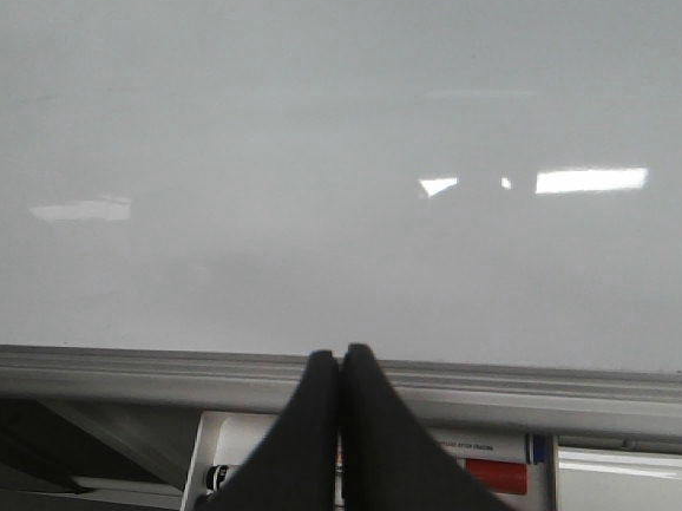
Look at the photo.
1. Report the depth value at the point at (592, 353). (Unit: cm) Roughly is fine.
18 cm
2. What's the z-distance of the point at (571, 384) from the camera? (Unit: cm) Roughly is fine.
17 cm
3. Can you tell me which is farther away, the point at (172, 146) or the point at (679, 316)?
The point at (172, 146)
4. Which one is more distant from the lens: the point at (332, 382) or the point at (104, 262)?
The point at (104, 262)
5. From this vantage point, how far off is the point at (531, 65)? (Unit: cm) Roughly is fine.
20 cm
